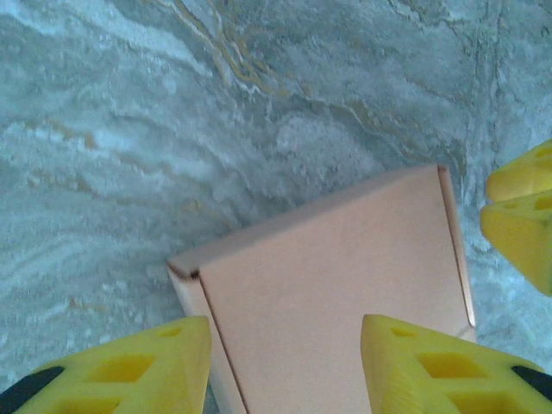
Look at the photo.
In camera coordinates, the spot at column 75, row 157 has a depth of 14 centimeters.
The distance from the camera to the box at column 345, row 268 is 16 centimeters.
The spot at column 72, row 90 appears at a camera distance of 14 centimeters.
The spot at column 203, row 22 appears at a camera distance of 16 centimeters.
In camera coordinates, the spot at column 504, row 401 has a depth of 6 centimeters.
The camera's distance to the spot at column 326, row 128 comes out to 20 centimeters.
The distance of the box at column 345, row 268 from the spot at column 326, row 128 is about 9 centimeters.
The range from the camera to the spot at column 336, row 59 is 20 centimeters.
